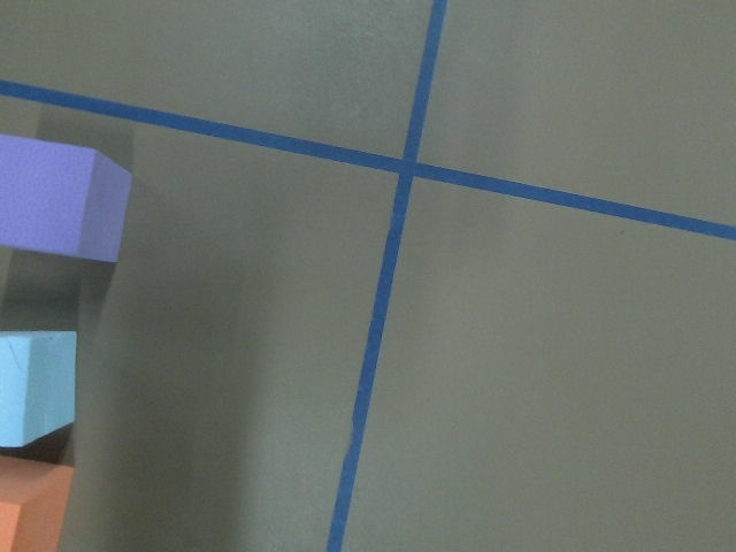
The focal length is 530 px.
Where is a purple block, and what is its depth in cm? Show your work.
Position in the image: (64, 192)
Edge pixels: (51, 252), (68, 145)
Span in the image = sqrt((68 - 51)^2 + (252 - 145)^2) = 108 px
Actual span ≈ 5.9 cm
Distance = focal length * actual span / span in the image = 530 * 5.9 / 108 = 29.0 cm
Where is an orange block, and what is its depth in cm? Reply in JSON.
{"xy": [35, 488], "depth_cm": 30.3}
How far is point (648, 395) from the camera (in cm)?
38.0
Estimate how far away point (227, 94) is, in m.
0.36
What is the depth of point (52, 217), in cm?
28.9
